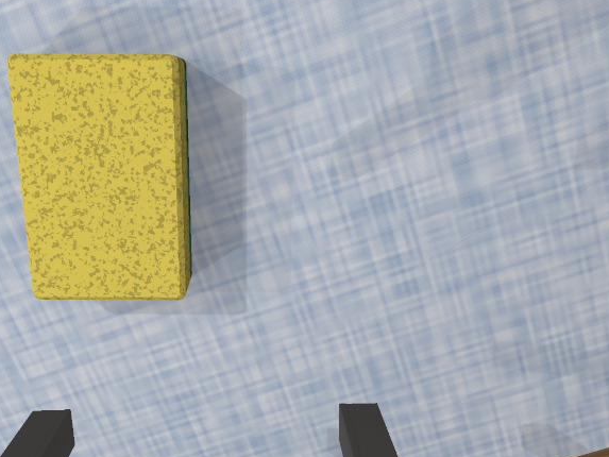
Q: i need the depth for the sponge near (103, 173)
Answer in cm. Return JSON.
A: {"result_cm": 18.6}
Q: i need the depth for the surface at (572, 276)
Answer in cm. Return JSON.
A: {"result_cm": 24.2}
Q: the depth at the surface at (34, 256)? Answer in cm. Return JSON.
A: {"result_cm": 19.1}
Q: So is the surface at (341, 291) further from the camera than 10 cm, would you say? Return JSON.
A: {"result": true}
Q: What's the 3D distance the surface at (232, 331) to the sponge near (103, 173)? Answer in cm. Return JSON.
A: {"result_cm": 9.2}
